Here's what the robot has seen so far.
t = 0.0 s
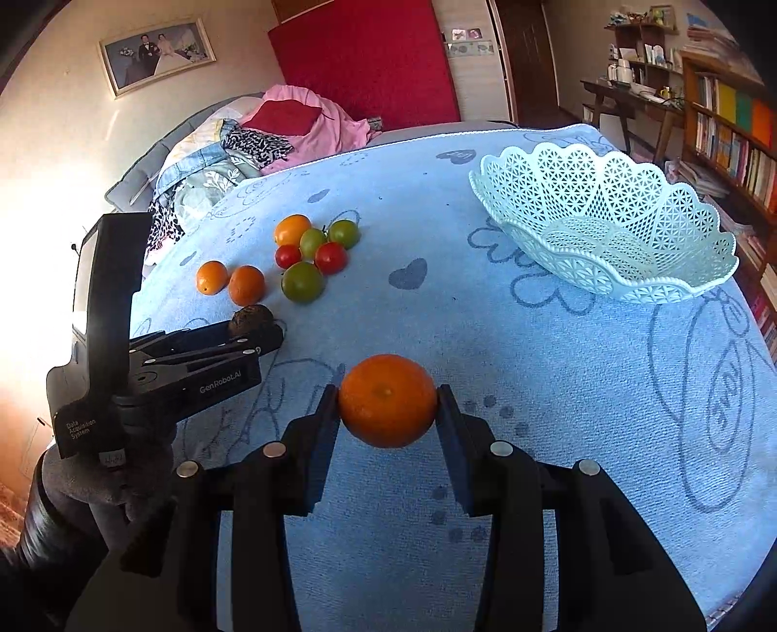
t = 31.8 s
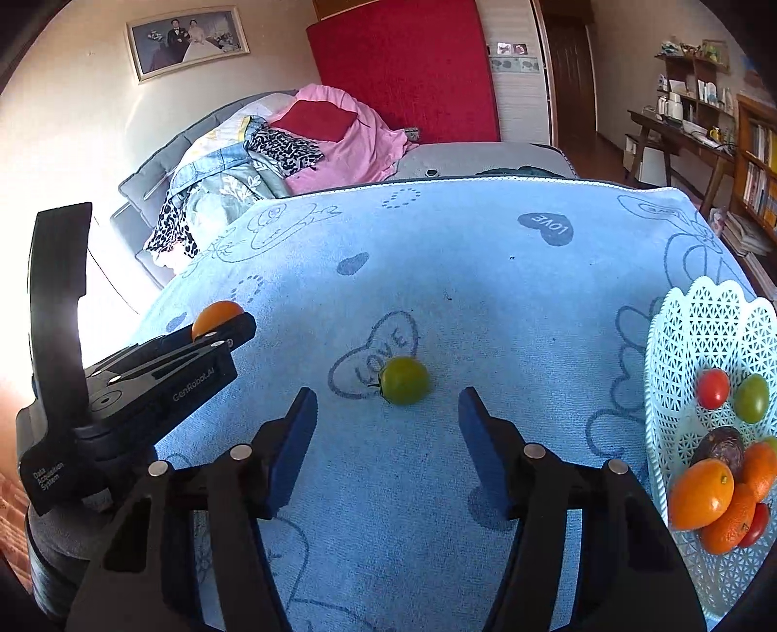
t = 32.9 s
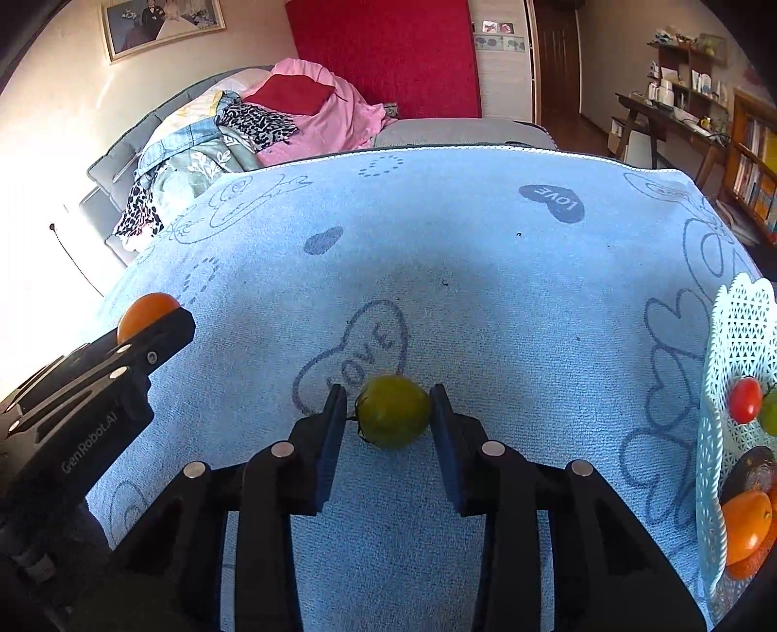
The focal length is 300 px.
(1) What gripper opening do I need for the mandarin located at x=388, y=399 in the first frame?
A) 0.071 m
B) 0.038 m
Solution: B
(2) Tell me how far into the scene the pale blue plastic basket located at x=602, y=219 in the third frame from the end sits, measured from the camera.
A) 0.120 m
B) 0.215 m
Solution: B
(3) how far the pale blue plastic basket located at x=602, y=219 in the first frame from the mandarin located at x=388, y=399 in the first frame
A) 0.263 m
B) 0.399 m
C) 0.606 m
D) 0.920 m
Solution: A
